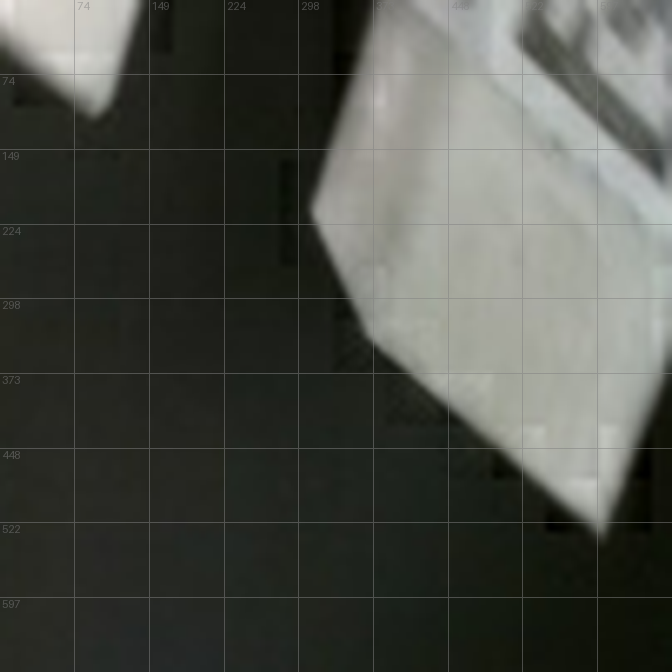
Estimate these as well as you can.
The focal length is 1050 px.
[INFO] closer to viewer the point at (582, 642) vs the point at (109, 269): The point at (109, 269)
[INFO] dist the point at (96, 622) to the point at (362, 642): 38 millimeters
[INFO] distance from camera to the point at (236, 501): 141 millimeters
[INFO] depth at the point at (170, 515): 139 millimeters
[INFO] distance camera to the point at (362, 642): 149 millimeters
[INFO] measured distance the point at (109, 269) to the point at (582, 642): 75 millimeters
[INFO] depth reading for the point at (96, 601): 139 millimeters
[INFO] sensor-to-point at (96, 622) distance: 140 millimeters
